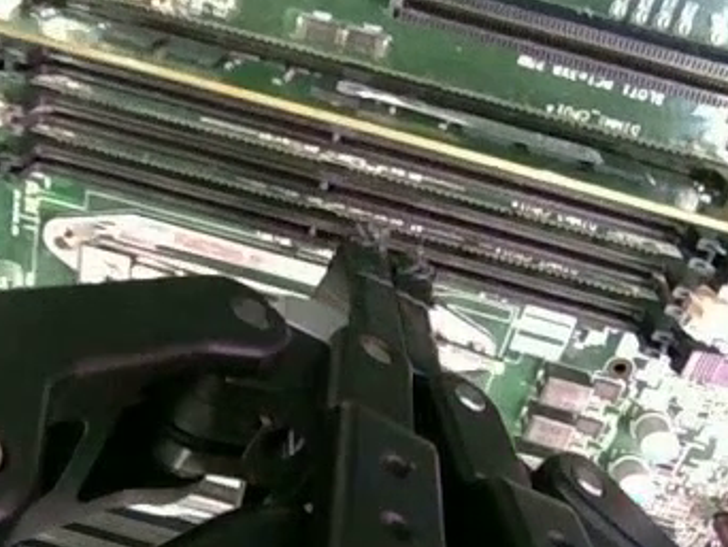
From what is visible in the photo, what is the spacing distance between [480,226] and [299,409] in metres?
0.078

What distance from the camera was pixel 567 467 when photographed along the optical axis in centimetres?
11.9

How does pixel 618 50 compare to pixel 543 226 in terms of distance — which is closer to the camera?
pixel 618 50

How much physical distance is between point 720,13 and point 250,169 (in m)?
0.090

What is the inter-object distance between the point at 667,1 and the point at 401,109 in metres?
0.052

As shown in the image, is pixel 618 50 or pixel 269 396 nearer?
pixel 269 396

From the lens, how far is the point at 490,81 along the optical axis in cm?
16.5

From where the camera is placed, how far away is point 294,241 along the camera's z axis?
0.180 m

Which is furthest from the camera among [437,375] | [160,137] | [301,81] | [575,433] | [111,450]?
[575,433]

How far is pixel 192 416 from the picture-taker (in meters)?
0.104

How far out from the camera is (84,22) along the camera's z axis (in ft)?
0.495

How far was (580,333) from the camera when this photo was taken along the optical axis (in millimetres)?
185

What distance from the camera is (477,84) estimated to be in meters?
0.166

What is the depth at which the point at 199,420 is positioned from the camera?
0.105m

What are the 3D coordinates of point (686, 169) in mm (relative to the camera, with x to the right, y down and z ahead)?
(60, -19, 164)

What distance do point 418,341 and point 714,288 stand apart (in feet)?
0.227

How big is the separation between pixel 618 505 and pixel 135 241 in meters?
0.115

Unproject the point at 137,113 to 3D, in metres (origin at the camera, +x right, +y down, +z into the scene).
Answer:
(-0.046, -0.032, 0.172)

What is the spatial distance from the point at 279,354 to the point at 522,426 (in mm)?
98

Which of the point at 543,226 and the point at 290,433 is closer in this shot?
the point at 290,433

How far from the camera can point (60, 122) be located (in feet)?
0.559

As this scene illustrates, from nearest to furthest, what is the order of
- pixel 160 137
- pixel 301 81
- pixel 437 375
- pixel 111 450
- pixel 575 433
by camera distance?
pixel 111 450 < pixel 437 375 < pixel 301 81 < pixel 160 137 < pixel 575 433

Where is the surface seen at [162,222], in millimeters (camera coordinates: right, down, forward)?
(-43, -11, 182)
